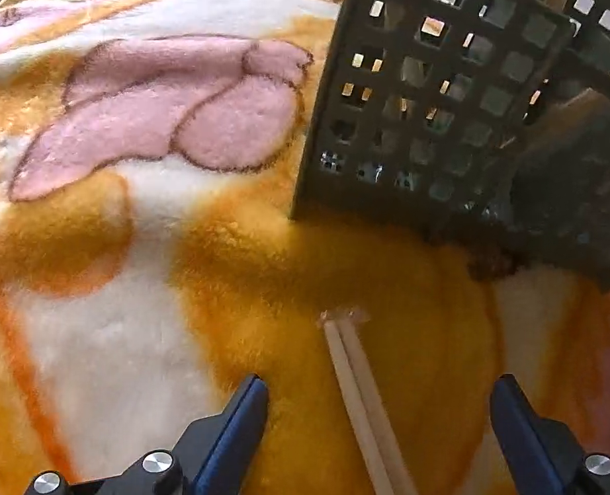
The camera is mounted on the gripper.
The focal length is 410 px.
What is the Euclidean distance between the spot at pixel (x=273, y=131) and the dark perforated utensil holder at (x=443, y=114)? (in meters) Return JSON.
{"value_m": 0.089}
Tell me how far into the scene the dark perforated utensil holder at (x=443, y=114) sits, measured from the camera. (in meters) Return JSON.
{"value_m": 0.124}
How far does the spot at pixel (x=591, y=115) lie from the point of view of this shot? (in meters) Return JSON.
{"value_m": 0.109}
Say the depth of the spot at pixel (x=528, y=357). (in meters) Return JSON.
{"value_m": 0.137}
